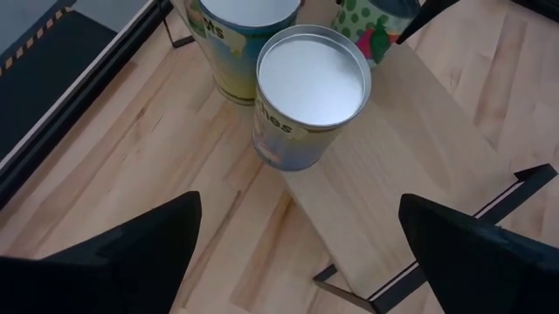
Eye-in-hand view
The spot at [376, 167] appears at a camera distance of 26 cm.
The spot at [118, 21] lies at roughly 139 cm from the camera.
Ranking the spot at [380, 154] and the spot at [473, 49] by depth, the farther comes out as the spot at [473, 49].
